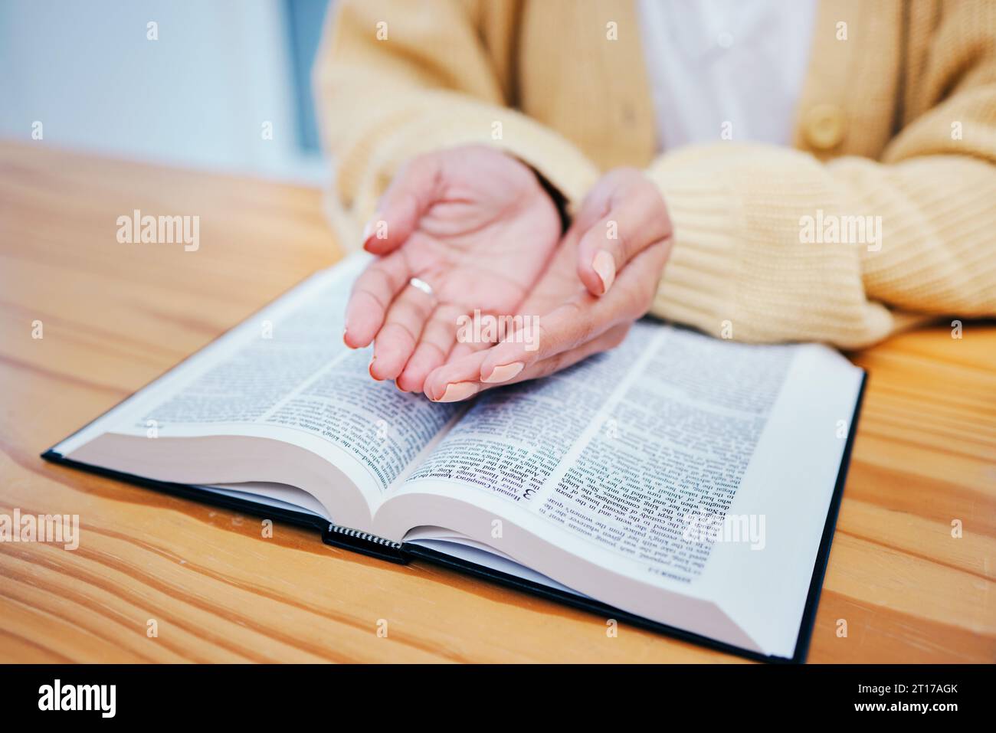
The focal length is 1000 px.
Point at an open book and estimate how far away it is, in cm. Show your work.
Position in the image: (523, 464)
Endpoints: (57, 446), (833, 506)
Size in the image = sqrt((833 - 57)**2 + (506 - 446)**2) = 778 px
Physical size ~ 28.2 cm
Depth = focal length * physical size / size in the image = 1000 * 28.2 / 778 = 36.2 cm
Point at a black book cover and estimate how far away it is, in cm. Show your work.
Position in the image: (496, 576)
Endpoints: (42, 456), (819, 582)
Size in the image = sqrt((819 - 42)**2 + (582 - 456)**2) = 787 px
Physical size ~ 27.3 cm
Depth = focal length * physical size / size in the image = 1000 * 27.3 / 787 = 34.7 cm
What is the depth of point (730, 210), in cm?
46.3
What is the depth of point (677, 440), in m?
0.380
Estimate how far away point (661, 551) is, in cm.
32.4
